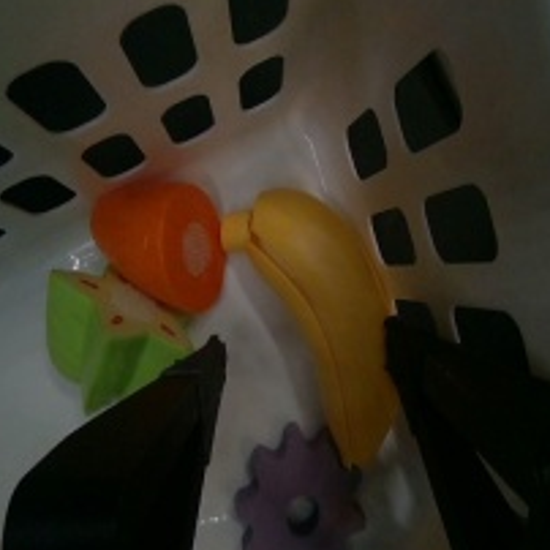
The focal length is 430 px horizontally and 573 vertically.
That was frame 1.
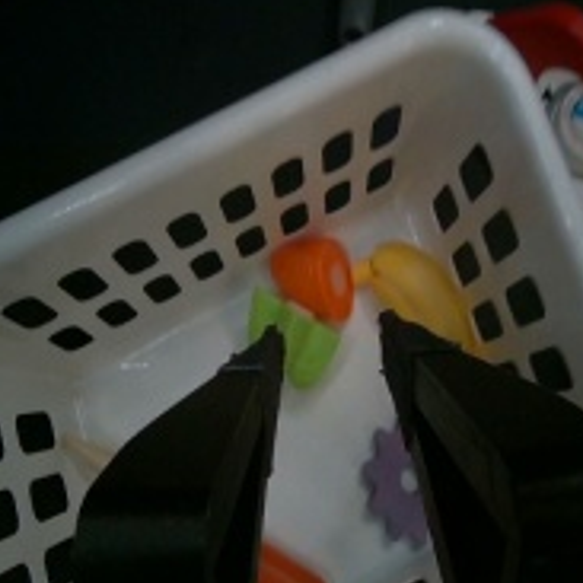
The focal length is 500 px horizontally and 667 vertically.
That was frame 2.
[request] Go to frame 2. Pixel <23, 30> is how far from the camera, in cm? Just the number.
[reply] 34.0
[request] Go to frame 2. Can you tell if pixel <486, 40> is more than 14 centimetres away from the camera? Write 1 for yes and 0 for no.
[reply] 1
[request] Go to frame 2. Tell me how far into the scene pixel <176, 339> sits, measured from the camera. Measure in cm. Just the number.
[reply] 30.0
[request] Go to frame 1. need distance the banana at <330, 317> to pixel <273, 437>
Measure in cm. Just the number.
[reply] 5.3
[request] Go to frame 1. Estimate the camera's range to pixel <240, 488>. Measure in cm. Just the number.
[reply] 18.3
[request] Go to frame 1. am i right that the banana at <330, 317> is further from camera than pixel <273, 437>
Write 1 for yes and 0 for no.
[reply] 0
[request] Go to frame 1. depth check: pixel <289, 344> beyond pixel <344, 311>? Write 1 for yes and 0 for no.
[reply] 1
